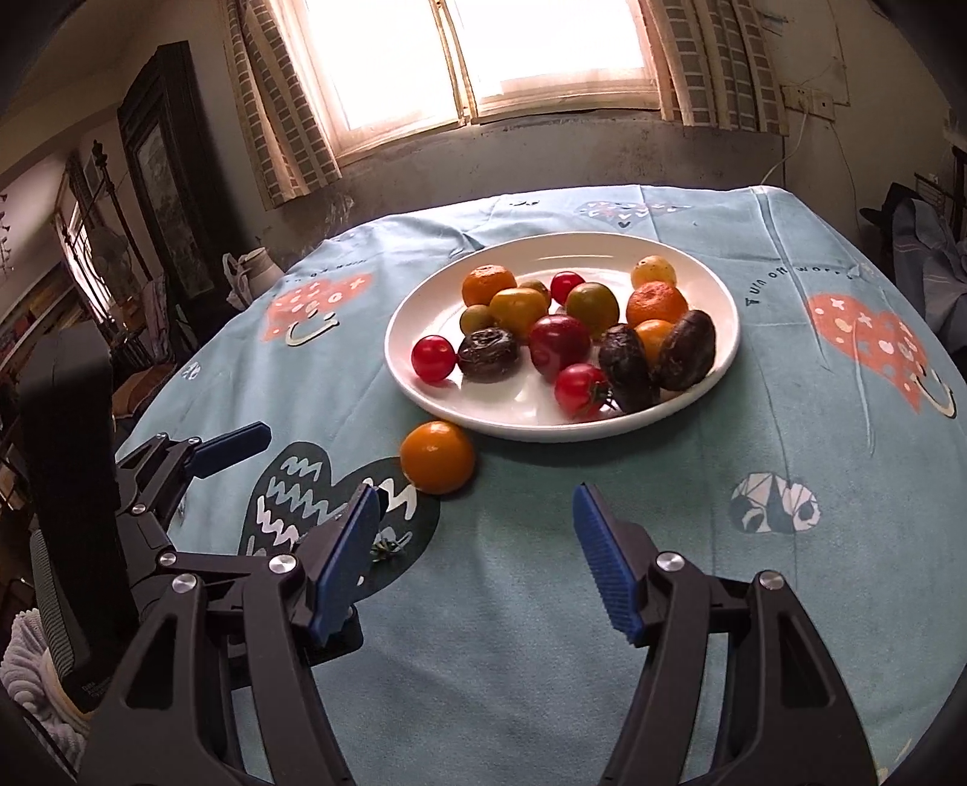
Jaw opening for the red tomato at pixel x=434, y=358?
29mm
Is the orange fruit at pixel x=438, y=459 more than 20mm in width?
yes
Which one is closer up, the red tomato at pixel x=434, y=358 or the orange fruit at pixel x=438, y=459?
the orange fruit
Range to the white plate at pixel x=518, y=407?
224mm
